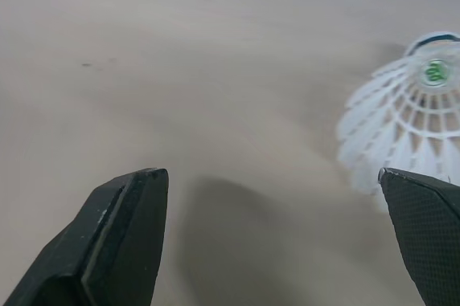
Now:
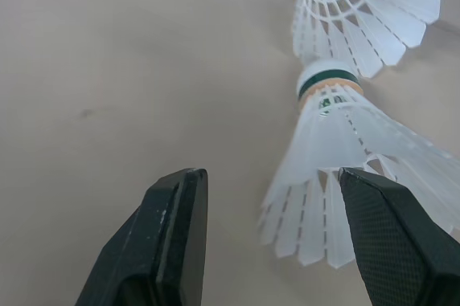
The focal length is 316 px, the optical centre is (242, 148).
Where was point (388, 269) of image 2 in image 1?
on the gripper
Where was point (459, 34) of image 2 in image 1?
out of view
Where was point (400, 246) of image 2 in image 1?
on the gripper
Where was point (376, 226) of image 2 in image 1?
on the gripper
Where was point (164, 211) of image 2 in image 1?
on the gripper
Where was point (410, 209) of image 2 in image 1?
on the gripper
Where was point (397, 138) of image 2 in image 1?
out of view
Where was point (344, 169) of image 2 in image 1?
on the gripper
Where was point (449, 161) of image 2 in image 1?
out of view
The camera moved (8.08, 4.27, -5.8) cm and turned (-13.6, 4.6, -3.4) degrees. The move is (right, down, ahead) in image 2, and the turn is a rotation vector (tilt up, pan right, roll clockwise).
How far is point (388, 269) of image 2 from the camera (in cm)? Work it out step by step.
Same point in image 1: it moves with the camera, so can't triangulate
Depth ≈ 7.0 cm
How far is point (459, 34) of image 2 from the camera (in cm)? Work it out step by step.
Same point in image 1: out of view, so can't triangulate
Depth ≈ 20.0 cm
